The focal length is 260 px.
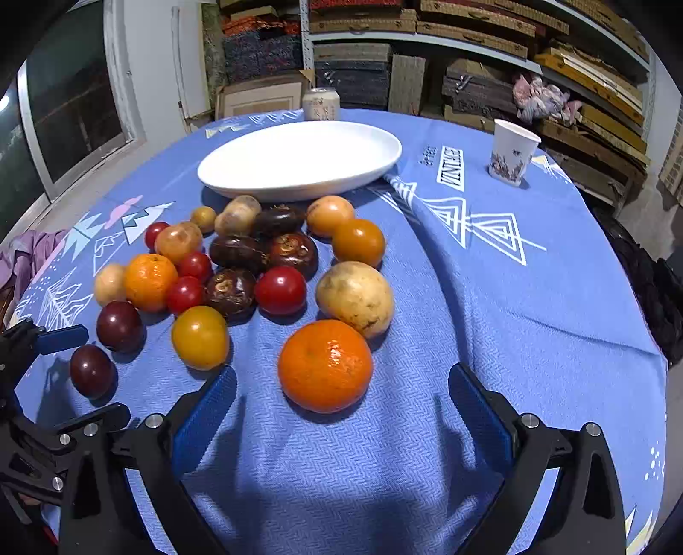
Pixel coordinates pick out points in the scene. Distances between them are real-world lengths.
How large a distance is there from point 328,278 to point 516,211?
25.0 cm

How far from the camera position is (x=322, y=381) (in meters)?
0.11

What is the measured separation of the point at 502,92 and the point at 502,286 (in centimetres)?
127.9

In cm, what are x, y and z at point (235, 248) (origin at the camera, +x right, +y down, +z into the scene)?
(-7.3, -2.9, 16.7)

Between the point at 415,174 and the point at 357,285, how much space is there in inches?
9.09

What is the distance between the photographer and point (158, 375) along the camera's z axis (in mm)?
138

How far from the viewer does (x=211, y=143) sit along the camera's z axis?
0.43 meters

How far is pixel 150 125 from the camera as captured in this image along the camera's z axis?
901mm

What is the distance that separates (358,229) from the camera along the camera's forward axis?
0.572 ft

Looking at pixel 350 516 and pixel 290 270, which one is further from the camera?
pixel 290 270

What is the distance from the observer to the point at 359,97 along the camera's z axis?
1.09 metres

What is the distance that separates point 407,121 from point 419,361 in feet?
1.68

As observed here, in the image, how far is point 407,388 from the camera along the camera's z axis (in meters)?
0.13

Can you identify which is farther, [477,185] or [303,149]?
[303,149]

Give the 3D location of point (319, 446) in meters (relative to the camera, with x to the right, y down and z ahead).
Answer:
(-0.012, 0.077, 0.115)

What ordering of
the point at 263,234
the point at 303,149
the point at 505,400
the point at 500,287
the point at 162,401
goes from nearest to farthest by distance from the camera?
the point at 505,400 < the point at 162,401 < the point at 500,287 < the point at 263,234 < the point at 303,149

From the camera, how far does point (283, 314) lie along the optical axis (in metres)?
0.16
